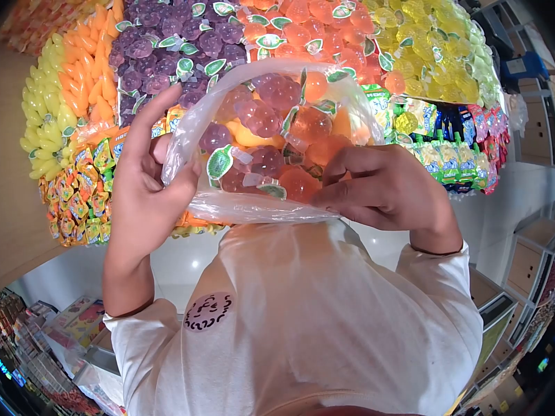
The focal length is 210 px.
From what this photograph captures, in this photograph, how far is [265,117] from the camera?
21.5cm

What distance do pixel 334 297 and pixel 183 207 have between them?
0.567 feet

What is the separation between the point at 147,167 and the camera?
14.6 centimetres

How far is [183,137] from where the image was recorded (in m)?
0.17

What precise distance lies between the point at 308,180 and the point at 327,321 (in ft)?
0.48

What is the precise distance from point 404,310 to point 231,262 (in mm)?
248

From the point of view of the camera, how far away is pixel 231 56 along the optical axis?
1.045 ft

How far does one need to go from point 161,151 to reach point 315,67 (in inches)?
8.20

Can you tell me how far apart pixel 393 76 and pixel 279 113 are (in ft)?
0.93

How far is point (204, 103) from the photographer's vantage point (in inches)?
6.59

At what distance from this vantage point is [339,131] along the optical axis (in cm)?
27.6

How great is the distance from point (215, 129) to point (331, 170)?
14.2cm

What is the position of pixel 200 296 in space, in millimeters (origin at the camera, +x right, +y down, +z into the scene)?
(-110, 128, 274)

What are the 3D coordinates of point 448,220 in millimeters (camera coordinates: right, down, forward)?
(194, 12, 185)

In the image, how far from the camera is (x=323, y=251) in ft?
0.91

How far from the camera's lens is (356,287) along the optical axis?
0.21 metres

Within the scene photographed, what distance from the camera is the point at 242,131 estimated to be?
0.837ft

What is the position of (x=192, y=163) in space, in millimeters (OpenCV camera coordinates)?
(-72, -38, 169)
